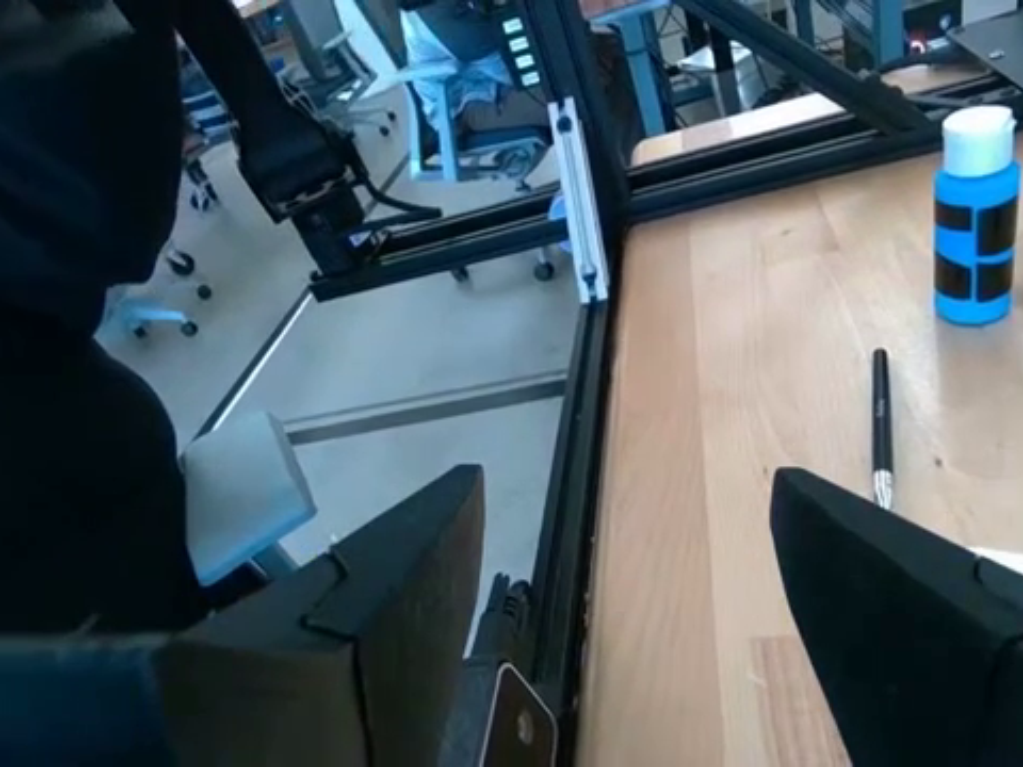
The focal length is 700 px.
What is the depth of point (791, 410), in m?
0.335
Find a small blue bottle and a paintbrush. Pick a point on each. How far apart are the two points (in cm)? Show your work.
Small blue bottle: at (975, 218), depth ≈ 30.8 cm
Paintbrush: at (879, 427), depth ≈ 30.2 cm
Difference across the image ≈ 10.3 cm
Depth difference = 30.8 − 30.2 = 0.6 cm
Distance = √(difference across the image² + depth difference²) = √(10.3² + 0.6²) = 10.3 cm
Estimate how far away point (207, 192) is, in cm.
420.0
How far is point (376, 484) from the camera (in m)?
1.713
